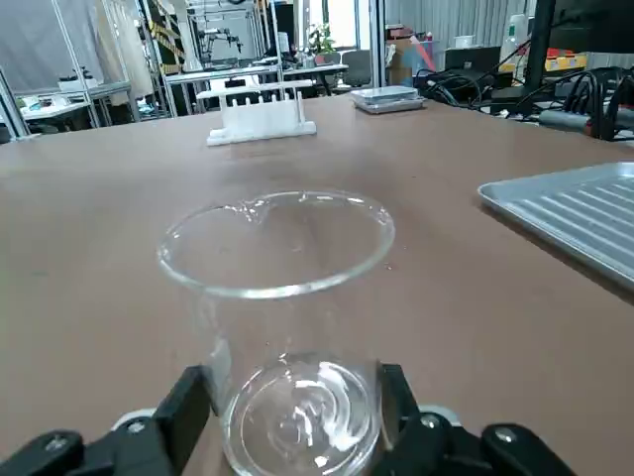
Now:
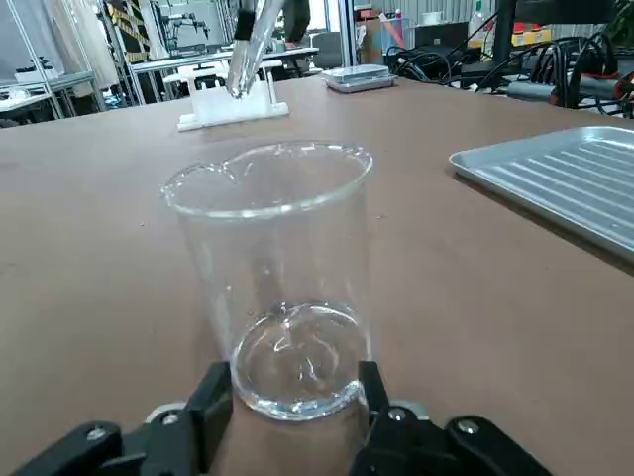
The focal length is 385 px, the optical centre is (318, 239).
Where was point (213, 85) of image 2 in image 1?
[244, 103]
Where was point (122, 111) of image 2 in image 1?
[154, 123]
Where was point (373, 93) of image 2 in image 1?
[402, 115]
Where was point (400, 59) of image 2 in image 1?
[430, 82]
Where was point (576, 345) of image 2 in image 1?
[611, 406]
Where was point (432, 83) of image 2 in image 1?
[461, 107]
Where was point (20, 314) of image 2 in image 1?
[47, 327]
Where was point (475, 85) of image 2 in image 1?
[506, 111]
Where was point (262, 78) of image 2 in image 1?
[291, 97]
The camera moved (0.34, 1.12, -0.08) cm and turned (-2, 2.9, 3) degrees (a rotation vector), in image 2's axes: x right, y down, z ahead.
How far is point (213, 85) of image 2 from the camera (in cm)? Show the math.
In image 1: (244, 103)
Lens distortion: small
Corrected for the turn = (244, 103) rotated by (2, -2.9, -3) degrees = (215, 91)
Shift in y = 91 - 85 = 6 px, too small to triangulate
Estimated depth ≈ 76.1 cm
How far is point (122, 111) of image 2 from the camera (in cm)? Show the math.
In image 1: (154, 123)
Lens distortion: small
Corrected for the turn = (154, 123) rotated by (2, -2.9, -3) degrees = (122, 115)
Shift in y = 115 - 111 = 4 px, too small to triangulate
Estimated depth ≈ 116.0 cm
